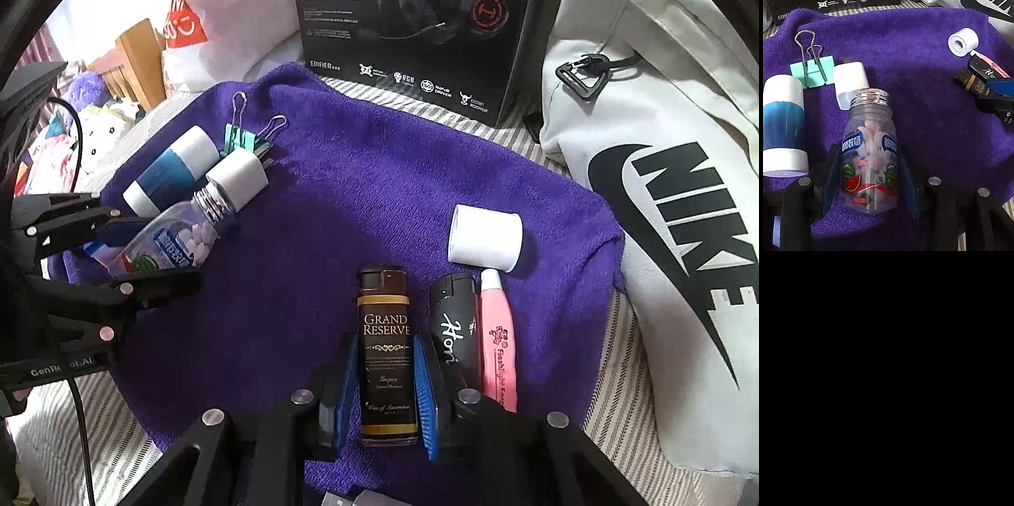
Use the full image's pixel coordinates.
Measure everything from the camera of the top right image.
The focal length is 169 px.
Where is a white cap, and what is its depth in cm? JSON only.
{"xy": [850, 83], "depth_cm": 12.5}
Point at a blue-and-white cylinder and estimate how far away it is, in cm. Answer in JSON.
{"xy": [782, 127], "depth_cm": 10.2}
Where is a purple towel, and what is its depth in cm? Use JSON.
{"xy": [913, 80], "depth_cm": 15.9}
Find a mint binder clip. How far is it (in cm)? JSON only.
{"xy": [812, 72], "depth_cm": 14.6}
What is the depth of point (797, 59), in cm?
16.1
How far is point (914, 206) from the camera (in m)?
0.069
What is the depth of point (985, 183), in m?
0.110
